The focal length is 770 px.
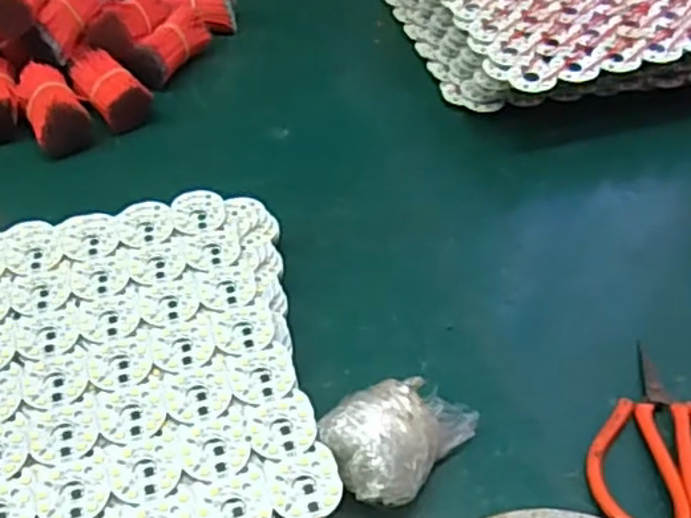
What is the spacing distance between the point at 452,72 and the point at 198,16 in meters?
0.204

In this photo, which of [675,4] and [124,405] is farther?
[675,4]

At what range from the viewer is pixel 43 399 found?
1.127 feet

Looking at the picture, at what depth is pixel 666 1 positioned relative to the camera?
0.560 metres

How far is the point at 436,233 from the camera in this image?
1.566 feet

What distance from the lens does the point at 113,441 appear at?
0.329 meters

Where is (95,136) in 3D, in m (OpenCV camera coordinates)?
(-0.178, -0.085, 0.537)

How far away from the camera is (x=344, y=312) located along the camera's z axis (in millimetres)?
431

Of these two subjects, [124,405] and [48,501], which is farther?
[124,405]

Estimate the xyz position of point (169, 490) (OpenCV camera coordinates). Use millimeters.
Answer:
(-75, 98, 313)

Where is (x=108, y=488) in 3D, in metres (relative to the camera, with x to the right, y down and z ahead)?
(-0.101, 0.097, 0.313)

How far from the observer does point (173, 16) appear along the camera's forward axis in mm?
594

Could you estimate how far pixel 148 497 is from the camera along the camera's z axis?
311mm

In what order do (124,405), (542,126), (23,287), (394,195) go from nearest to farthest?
1. (124,405)
2. (23,287)
3. (394,195)
4. (542,126)

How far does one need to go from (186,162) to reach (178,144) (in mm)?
28

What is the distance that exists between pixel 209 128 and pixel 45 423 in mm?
277

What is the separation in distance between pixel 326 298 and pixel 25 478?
0.188 m

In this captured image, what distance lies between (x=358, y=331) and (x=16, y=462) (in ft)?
0.612

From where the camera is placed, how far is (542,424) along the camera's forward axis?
37.8 centimetres

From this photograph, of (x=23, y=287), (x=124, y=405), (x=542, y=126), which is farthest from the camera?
(x=542, y=126)

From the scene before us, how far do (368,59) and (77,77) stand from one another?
224 millimetres

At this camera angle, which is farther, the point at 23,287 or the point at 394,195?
the point at 394,195

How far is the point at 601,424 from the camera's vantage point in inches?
14.79
